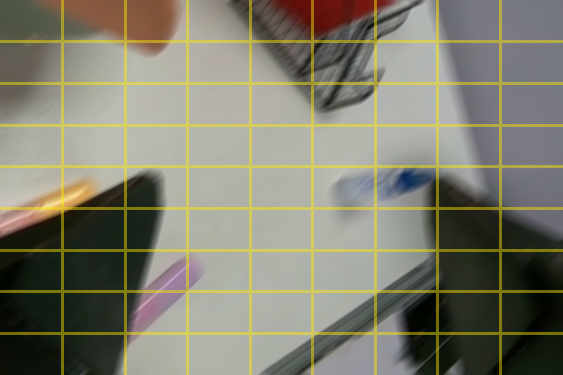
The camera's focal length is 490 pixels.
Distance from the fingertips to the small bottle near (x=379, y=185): 16.2 inches.
